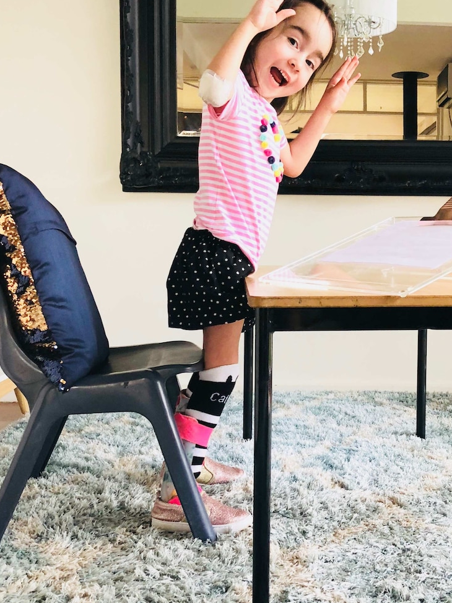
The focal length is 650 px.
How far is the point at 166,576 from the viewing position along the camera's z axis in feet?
3.60

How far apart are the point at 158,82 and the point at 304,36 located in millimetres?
1007

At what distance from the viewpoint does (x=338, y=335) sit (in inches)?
100

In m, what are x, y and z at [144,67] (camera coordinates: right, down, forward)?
(-0.30, -0.85, 2.35)

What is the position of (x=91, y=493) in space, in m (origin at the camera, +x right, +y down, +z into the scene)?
(-0.30, 0.42, 1.45)

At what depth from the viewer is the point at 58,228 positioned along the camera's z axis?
4.07 feet

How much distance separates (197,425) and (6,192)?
593mm

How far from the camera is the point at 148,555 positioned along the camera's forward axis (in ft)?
3.81

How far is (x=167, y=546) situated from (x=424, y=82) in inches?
75.1

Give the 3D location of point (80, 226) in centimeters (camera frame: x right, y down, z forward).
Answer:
(-56, -29, 247)

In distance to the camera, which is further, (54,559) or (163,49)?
(163,49)

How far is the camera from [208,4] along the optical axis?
2.32m

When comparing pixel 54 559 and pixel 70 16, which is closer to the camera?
pixel 54 559

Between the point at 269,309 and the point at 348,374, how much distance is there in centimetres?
174

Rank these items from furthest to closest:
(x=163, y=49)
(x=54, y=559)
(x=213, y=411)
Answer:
(x=163, y=49)
(x=213, y=411)
(x=54, y=559)

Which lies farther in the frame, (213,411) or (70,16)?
(70,16)

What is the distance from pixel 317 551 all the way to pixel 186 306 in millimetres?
544

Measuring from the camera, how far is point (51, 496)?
4.64ft

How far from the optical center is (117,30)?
2.39 metres

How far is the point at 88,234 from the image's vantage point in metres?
2.48

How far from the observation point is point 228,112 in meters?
1.32

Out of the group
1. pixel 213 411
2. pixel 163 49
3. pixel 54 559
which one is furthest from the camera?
pixel 163 49

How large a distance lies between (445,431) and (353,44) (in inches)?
55.6
